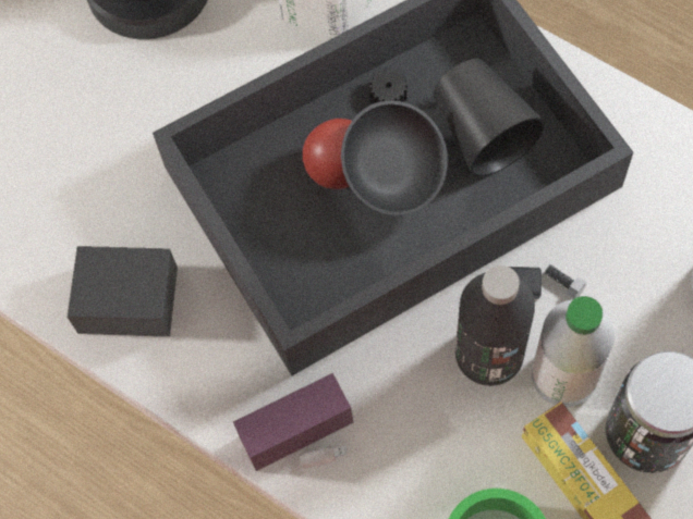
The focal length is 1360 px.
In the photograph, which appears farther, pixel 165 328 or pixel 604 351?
pixel 165 328

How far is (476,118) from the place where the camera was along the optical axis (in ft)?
4.258

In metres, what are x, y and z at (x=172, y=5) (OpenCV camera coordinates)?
(-0.180, -0.263, 1.417)

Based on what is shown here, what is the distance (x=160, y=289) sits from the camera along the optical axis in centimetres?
127.8

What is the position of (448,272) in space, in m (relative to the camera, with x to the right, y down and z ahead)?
(0.096, 0.012, 1.282)

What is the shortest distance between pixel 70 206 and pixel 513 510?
20.95 inches

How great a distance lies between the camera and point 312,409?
122.3 cm

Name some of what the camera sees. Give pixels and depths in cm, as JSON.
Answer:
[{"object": "bowl", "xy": [393, 158], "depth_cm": 131.7}, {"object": "jar", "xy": [659, 411], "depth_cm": 112.9}, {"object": "bolt", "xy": [567, 281], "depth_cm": 129.8}]

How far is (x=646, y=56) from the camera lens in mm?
2319

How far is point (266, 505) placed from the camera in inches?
80.40

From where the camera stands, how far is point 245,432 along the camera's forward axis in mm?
1218

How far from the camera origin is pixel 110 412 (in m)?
2.110

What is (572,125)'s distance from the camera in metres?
1.353

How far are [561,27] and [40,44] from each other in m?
1.152

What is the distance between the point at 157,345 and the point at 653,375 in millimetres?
469

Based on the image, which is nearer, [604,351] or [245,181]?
[604,351]

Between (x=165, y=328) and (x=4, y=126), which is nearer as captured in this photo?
(x=165, y=328)

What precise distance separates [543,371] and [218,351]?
1.018ft
